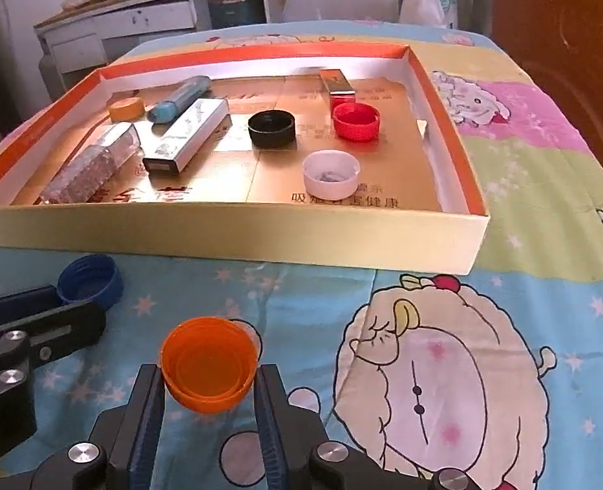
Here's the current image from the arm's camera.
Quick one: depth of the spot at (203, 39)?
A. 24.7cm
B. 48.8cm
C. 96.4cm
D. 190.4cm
B.
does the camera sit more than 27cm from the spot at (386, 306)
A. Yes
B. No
B.
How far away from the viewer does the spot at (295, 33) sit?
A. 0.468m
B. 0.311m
A.
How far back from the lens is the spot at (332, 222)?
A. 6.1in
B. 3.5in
A.
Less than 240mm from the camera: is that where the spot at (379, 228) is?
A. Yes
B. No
A.
